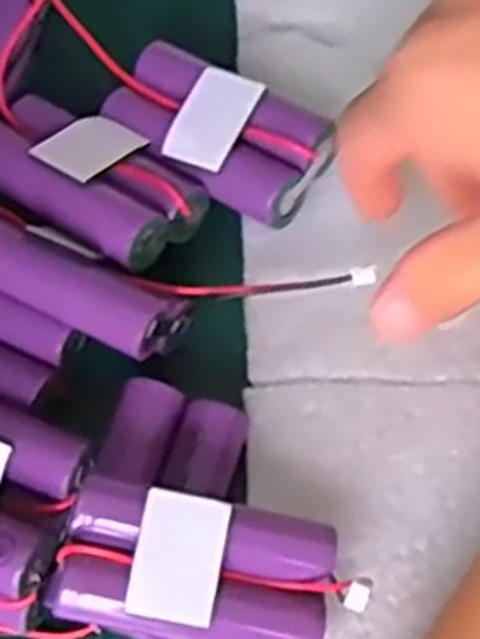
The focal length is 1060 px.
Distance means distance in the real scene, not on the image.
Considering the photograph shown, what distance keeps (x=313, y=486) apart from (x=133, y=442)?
0.163 ft

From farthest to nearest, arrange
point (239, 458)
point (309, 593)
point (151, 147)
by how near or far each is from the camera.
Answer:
1. point (151, 147)
2. point (239, 458)
3. point (309, 593)

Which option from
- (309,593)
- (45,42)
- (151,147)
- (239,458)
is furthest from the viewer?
(45,42)

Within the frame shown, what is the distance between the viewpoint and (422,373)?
295mm

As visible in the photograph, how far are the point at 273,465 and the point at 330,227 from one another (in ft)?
0.237

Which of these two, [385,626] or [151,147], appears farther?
[151,147]

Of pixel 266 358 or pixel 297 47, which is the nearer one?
pixel 266 358

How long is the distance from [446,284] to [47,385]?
121mm

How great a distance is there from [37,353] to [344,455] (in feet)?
0.299

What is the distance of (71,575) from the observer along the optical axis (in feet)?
0.821

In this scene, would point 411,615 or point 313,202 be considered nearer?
point 411,615

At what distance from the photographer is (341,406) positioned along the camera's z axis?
29.2cm

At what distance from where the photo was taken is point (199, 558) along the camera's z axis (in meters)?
0.253

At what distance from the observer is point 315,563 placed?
0.867ft

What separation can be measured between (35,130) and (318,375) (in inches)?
4.46

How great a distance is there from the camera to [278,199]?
12.05 inches

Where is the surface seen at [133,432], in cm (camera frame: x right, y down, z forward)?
(-2.8, 3.1, 28.4)

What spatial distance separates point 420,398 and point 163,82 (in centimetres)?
12.3

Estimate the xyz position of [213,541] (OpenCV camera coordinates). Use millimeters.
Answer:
(-7, 54, 255)

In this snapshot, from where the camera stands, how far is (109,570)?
0.251m

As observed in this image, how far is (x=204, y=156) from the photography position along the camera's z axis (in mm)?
309

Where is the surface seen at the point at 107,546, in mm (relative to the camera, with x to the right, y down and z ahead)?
(-32, 55, 252)

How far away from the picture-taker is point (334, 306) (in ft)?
1.002
